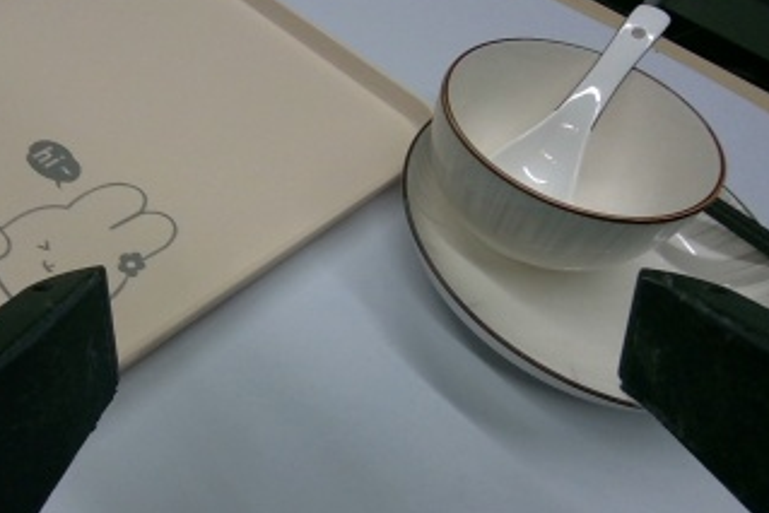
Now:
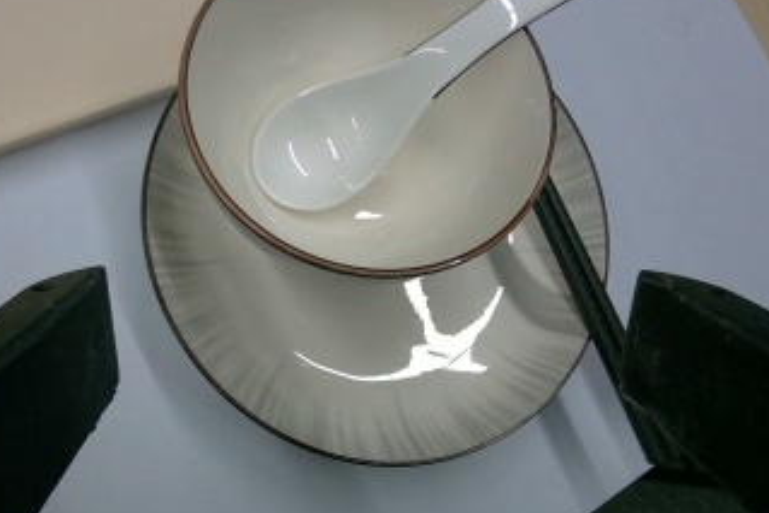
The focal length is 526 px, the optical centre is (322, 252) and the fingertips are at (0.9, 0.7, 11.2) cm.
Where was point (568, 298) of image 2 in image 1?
[745, 257]
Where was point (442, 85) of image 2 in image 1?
[596, 117]
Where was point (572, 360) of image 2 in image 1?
out of view
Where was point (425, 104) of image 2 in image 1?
[587, 135]
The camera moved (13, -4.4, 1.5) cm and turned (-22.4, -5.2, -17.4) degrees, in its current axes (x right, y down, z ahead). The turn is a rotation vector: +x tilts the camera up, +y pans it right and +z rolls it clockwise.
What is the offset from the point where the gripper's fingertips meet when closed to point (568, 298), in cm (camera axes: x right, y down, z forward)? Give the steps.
Same point in image 1: (745, 257)
Lens distortion: small
Without the rotation = (745, 257) rotated by (22.4, 5.2, 17.4) degrees = (851, 191)
Shift in x = 851 - 568 = 283 px
Pixels from centre = 851 - 322 = 529 px
Depth = (focal length × move right - pixels from centre × move ahead) / shift = (526 × 13 - 529 × 1.5) / 283 = (6838 - 793.5) / 283 = 6044.5 / 283 = 21.4 cm
Right of the camera = (x - centre x) × depth / focal length = (568 - 322) × 21.4 / 526 = 10.0 cm
Down from the camera = (y - centre y) × depth / focal length = (298 - 252) × 21.4 / 526 = 1.9 cm
Offset = (right, down, depth) - fingertips = (10.0, 1.9, 21.4) - (0.9, 0.7, 11.2) = (9.1, 1.2, 10.2) cm
Between the fingers? no
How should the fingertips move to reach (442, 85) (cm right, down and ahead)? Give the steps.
Same point in image 1: (596, 117)
Lens distortion: small
Without the rotation = (596, 117) rotated by (22.4, 5.2, 17.4) degrees = (785, -26)
Shift in x = 785 - 442 = 343 px
Pixels from centre = 785 - 322 = 463 px
Depth = (focal length × move right - pixels from centre × move ahead) / shift = (526 × 13 - 463 × 1.5) / 343 = (6838 - 694.5) / 343 = 6143.5 / 343 = 17.9 cm
Right of the camera = (x - centre x) × depth / focal length = (442 - 322) × 17.9 / 526 = 4.1 cm
Down from the camera = (y - centre y) × depth / focal length = (85 - 252) × 17.9 / 526 = -5.7 cm
Offset = (right, down, depth) - fingertips = (4.1, -5.7, 17.9) - (0.9, 0.7, 11.2) = (3.2, -6.4, 6.7) cm
Between the fingers? no
